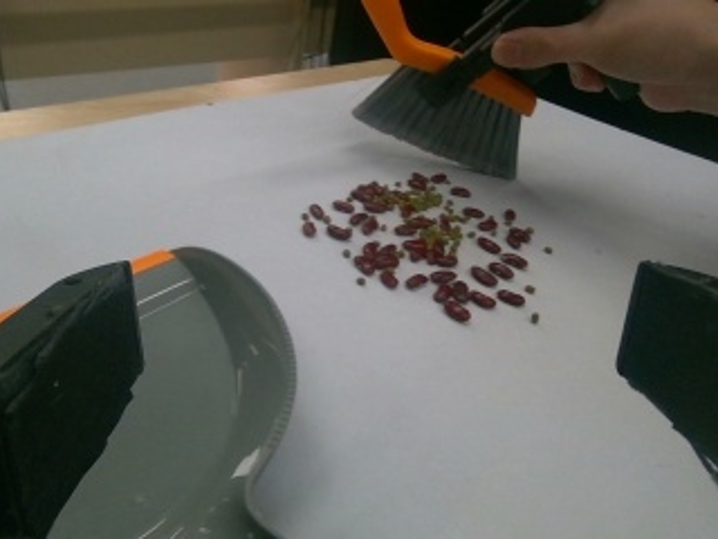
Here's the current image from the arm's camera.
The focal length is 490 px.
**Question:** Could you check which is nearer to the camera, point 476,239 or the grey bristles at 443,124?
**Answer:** Point 476,239

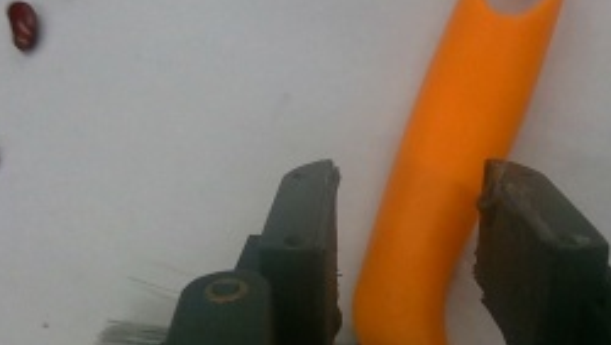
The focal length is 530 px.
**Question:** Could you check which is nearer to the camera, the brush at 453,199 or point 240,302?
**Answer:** Point 240,302

